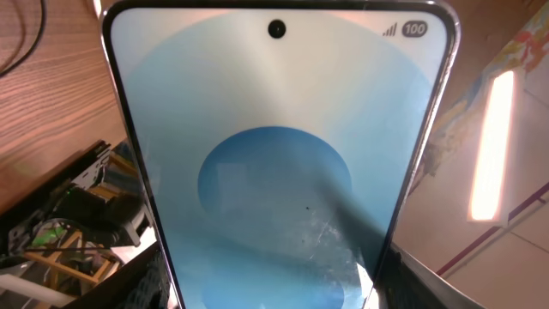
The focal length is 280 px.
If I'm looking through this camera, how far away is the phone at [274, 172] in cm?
7.2 cm

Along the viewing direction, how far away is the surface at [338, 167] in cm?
7.0 cm

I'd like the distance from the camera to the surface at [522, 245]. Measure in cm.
201.9 cm

